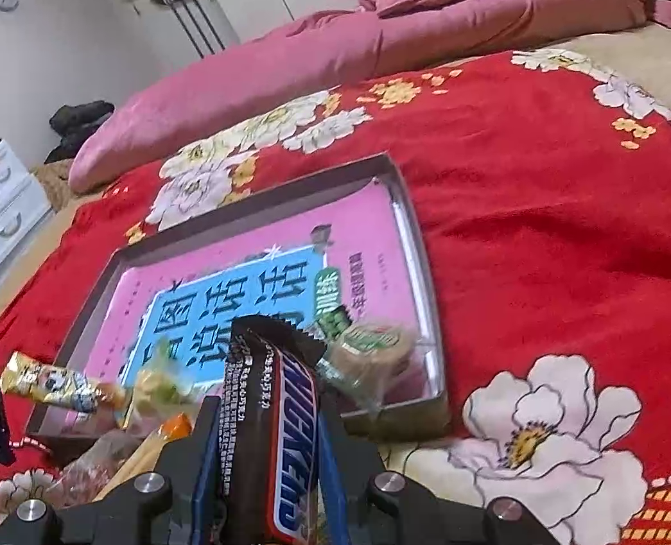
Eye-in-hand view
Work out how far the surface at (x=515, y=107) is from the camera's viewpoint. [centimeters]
34.3
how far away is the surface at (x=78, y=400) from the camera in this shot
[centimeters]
22.1
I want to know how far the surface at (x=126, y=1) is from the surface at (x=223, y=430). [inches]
149.9
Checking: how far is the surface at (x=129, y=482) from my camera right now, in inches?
2.6
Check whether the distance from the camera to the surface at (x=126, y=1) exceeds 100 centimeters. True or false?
True.
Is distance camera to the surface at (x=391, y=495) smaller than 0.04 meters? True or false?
False.
